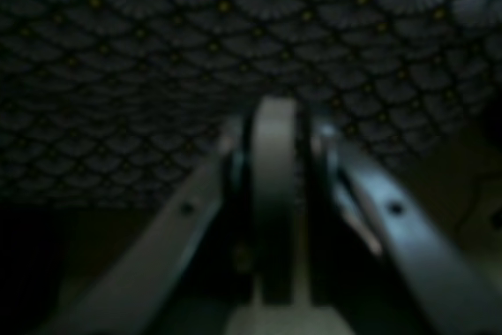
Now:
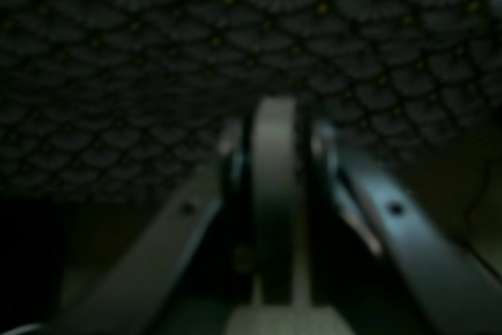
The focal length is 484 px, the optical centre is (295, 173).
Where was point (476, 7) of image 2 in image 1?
[442, 15]
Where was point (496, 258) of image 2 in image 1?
[487, 269]
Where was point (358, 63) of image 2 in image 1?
[344, 72]
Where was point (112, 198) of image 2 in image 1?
[112, 204]
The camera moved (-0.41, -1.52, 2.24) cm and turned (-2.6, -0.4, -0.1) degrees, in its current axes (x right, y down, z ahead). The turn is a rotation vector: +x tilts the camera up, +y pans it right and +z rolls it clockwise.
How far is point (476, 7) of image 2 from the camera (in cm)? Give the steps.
In image 1: (442, 15)
Lens distortion: small
With the camera's turn undone = (442, 15) rotated by (2.6, 0.4, 0.1) degrees = (448, -10)
Parallax in x = 448 - 476 = -28 px
Pixels from centre = 448 - 295 = 153 px
Depth = (focal length * move right - pixels from centre * move ahead) / parallax = (484 * (-0.41) - 153 * 2.24) / (-28) = (-198.44 - 342.72) / (-28) = -541.16 / (-28) = 19.3 cm
